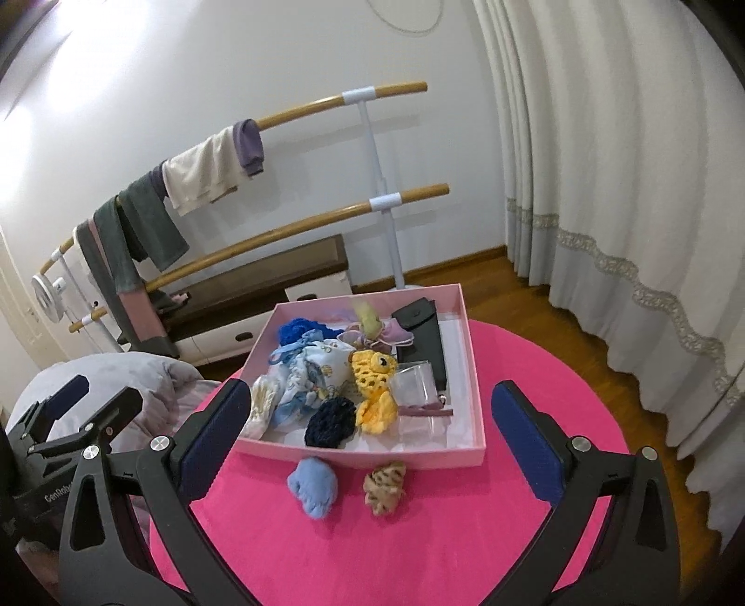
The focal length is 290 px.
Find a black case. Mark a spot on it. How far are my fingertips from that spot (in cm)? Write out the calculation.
Where the fingertips would meet: at (371, 381), depth ≈ 12.9 cm
Black case: at (417, 318), depth ≈ 37.4 cm
Forward = object depth − fingertip depth = 37.4 − 12.9 = 24.5 cm
Right of the fingertips ≈ 6.3 cm
Down from the fingertips ≈ -1.5 cm
Total distance = √(forward² + right² + down²) = √(24.5² + 6.3² + (-1.5)²) = 25.3 cm
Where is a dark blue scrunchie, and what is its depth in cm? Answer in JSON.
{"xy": [332, 423], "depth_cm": 28.1}
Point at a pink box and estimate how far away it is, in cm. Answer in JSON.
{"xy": [438, 443], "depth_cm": 25.9}
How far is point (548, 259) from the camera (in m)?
1.266
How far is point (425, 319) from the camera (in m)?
0.367
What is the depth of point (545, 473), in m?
0.063
